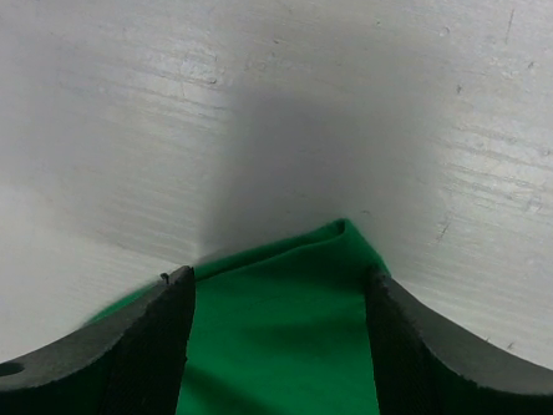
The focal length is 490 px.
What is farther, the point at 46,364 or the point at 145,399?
the point at 145,399

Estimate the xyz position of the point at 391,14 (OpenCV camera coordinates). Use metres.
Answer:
(0.026, -0.044, 0.110)

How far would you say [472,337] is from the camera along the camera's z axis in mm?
90

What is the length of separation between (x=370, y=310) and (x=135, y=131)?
8.3cm

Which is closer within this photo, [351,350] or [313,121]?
[313,121]

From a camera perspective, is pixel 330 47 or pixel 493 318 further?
pixel 493 318

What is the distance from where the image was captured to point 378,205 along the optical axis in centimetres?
13.6

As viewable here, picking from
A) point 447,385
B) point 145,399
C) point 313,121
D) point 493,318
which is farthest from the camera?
point 493,318

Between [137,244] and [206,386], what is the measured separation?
61 millimetres

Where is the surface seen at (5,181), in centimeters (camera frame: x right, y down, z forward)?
(-8.3, -0.8, 15.2)

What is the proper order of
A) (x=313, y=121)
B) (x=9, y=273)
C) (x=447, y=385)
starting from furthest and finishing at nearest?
(x=9, y=273)
(x=313, y=121)
(x=447, y=385)

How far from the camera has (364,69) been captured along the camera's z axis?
117 mm

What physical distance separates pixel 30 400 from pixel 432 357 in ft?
0.19

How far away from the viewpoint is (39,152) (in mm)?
145

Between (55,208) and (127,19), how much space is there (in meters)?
0.07

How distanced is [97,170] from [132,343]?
0.227ft

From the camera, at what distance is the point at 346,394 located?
0.17 meters

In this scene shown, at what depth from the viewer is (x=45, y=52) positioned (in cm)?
12.9

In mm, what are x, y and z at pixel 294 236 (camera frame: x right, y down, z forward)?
(6, 9, 146)

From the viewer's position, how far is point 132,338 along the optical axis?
9.2 centimetres

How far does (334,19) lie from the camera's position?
11.3cm

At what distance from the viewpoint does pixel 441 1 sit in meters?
0.11

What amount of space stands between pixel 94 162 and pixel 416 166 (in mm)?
92
